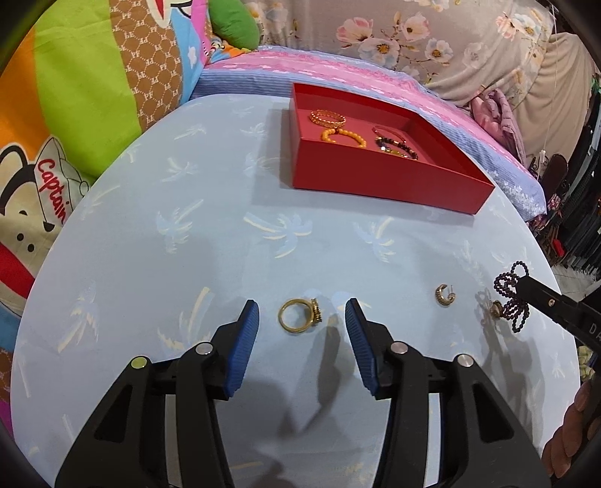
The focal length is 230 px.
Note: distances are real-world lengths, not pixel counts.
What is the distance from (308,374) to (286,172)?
0.178 m

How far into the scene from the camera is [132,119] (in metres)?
0.222

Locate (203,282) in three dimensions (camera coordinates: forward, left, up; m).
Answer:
(0.132, 0.060, -0.024)

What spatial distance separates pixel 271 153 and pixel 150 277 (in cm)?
17.7

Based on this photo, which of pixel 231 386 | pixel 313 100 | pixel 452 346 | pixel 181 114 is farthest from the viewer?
pixel 313 100

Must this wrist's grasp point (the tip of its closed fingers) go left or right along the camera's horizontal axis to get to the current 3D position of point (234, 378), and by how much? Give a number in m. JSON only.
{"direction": "left", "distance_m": 0.023}

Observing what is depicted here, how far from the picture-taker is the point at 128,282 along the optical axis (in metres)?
0.119

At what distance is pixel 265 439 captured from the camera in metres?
0.082

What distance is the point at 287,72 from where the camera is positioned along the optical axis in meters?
0.433

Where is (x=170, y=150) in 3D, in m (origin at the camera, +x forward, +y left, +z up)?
(0.217, 0.148, 0.106)

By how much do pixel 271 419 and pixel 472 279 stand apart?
19.9 cm

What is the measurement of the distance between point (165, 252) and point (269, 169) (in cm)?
12.6

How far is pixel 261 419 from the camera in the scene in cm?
8.9

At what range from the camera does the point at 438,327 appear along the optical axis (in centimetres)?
13.6

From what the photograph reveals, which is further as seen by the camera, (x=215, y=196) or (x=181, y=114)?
(x=181, y=114)

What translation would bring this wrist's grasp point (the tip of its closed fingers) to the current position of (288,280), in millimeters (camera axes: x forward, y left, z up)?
(13, 7, 12)

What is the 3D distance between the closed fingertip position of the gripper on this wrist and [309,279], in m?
0.021

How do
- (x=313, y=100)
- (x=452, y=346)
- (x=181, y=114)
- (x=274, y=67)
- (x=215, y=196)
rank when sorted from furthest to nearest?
(x=274, y=67), (x=313, y=100), (x=181, y=114), (x=215, y=196), (x=452, y=346)

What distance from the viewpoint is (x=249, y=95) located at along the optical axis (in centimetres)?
38.5

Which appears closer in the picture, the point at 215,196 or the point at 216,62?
the point at 215,196

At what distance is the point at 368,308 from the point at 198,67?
22.17 inches

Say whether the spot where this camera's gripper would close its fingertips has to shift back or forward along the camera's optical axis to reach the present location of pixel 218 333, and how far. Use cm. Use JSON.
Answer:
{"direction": "back", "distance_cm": 4.3}

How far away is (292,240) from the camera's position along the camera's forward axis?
0.165 meters

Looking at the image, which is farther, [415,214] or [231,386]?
[415,214]

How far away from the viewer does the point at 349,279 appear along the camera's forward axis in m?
0.152

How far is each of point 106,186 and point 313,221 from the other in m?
0.211

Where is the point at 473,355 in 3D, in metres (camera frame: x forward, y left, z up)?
(0.123, -0.131, -0.084)
